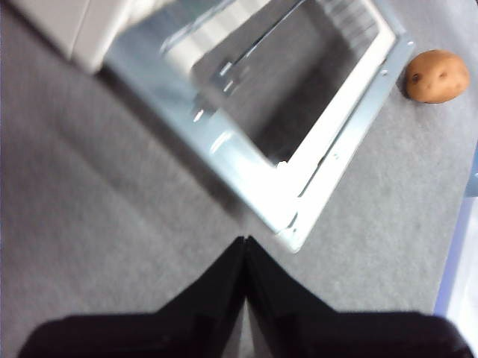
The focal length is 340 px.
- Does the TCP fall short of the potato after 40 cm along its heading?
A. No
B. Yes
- A
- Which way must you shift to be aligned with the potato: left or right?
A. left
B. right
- B
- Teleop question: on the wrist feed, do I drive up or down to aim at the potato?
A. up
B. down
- A
